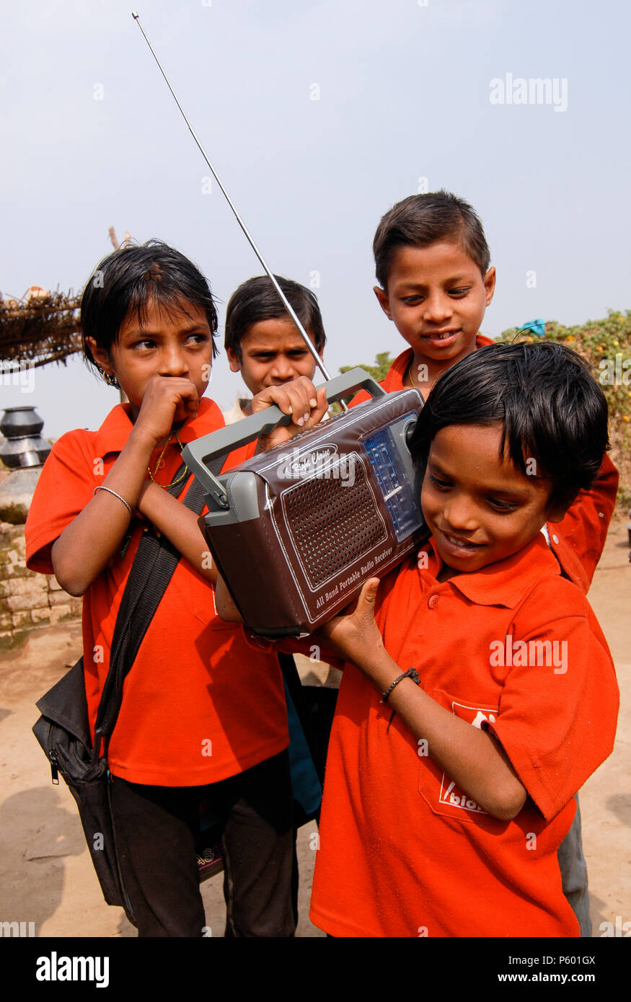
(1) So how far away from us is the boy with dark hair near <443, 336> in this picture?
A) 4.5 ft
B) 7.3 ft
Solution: A)
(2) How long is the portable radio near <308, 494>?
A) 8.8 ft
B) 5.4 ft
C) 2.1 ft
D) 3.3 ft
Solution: C)
